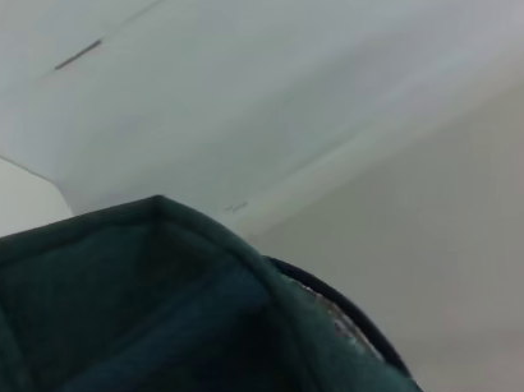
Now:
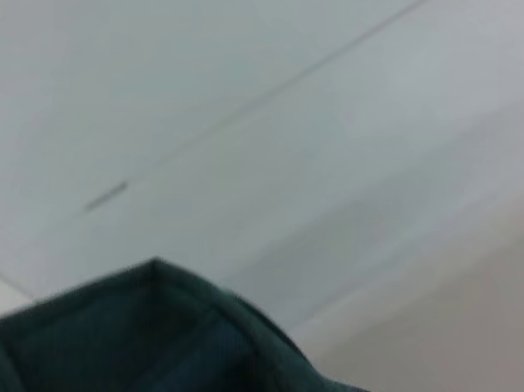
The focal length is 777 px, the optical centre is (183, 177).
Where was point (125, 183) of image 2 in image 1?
[97, 40]
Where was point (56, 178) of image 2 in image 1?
[17, 37]
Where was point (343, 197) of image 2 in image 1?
[341, 47]
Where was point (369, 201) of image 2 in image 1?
[370, 50]
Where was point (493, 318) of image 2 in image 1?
[490, 164]
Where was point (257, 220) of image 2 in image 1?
[247, 74]
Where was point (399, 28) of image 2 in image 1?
out of view
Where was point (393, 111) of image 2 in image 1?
out of view
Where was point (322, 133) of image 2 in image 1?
out of view
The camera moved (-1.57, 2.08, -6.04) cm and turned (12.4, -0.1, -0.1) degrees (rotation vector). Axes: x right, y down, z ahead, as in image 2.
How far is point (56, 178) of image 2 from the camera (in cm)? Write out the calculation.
In image 1: (17, 37)
Lens distortion: small
Corrected for the turn = (17, 37) rotated by (-12.4, 0.1, 0.1) degrees = (21, 206)
Disparity in x = 21 - 56 = -35 px
Pixels from centre = 21 - 183 = -162 px
Depth = (focal length * move right - pixels from centre * move ahead) / disparity = (777 * (-1.57) - (-162) * (-6.04)) / (-35) = (-1219.89 - 978.48) / (-35) = -2198.37 / (-35) = 62.8 cm
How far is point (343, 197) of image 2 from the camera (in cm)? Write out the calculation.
In image 1: (341, 47)
Lens distortion: small
Corrected for the turn = (341, 47) rotated by (-12.4, 0.1, 0.1) degrees = (341, 217)
Disparity in y = 217 - 197 = 20 px
Pixels from centre = 217 - 177 = 40 px
Depth = (focal length * move down - pixels from centre * move ahead) / disparity = (777 * 2.08 - 40 * (-6.04)) / 20 = (1616.16 - (-241.6)) / 20 = 1857.76 / 20 = 92.9 cm
